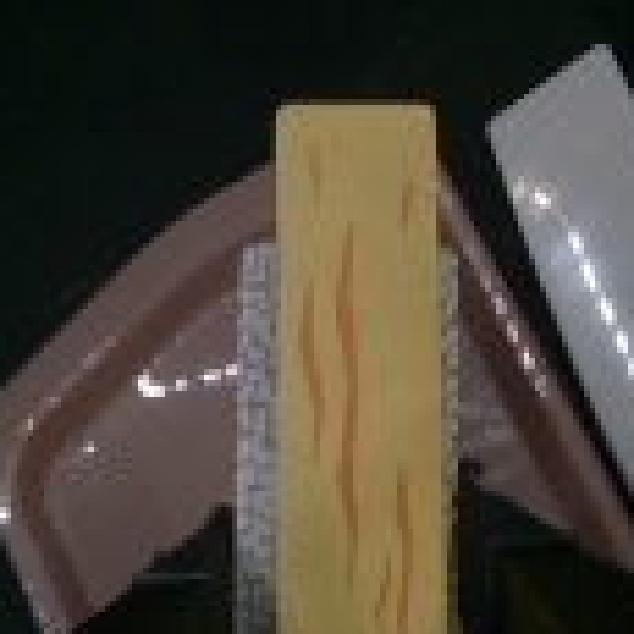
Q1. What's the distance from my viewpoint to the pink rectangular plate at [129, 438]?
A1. 248 millimeters

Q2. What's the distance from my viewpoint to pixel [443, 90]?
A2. 274 millimeters

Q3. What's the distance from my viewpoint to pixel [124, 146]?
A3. 265 millimeters

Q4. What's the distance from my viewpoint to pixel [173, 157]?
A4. 265 millimeters

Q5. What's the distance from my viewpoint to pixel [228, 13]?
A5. 275 millimeters

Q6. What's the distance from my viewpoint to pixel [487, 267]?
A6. 253 millimeters

